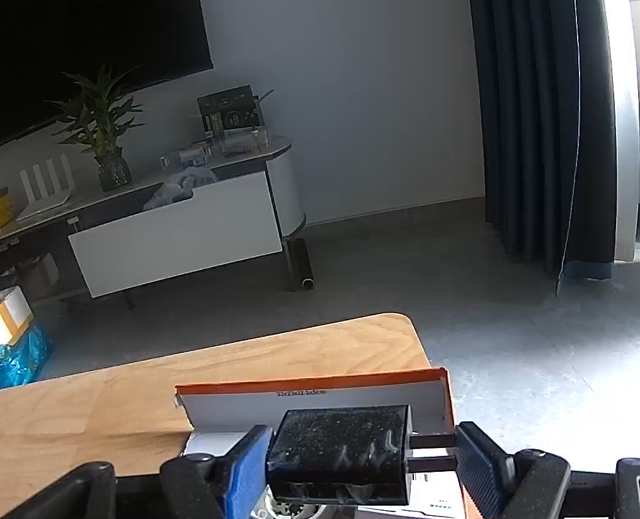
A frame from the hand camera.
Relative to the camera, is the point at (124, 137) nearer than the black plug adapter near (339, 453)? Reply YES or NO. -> NO
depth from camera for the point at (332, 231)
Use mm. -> around 1757 millimetres
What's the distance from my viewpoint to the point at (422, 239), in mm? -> around 1622 millimetres
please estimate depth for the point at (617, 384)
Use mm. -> around 810 millimetres
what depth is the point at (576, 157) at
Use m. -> around 0.982 metres
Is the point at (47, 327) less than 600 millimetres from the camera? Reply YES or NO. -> NO
